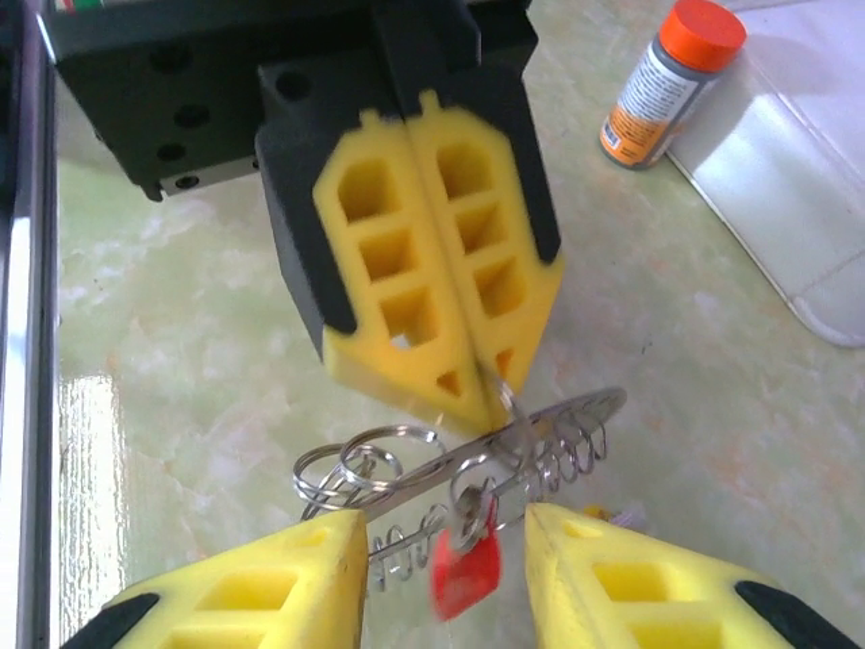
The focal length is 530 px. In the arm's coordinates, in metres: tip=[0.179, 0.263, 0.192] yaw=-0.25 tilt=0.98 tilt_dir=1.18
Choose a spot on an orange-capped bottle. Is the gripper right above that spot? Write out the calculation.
Orange-capped bottle: pixel (645, 106)
Spot straight below the gripper: (370, 594)
Offset right in the picture ≈ 0.173 m
Offset up in the picture ≈ 0.304 m
Picture right, in the arm's axes = (cos(yaw), sin(yaw)) = (cos(-0.25), sin(-0.25)) = (0.969, -0.247)
Picture up, in the arm's axes = (-sin(yaw), cos(yaw)) = (0.247, 0.969)
Move = offset right × picture right + offset up × picture up = 0.173 × (0.969, -0.247) + 0.304 × (0.247, 0.969) = (0.243, 0.252) m
New position = tip + move = (0.179, 0.263) + (0.243, 0.252) = (0.422, 0.515) m
Distance to move = √(0.243² + 0.252²) = 0.350 m
Lined up (within 0.02 m)? 0.350 ≥ 0.02, so no
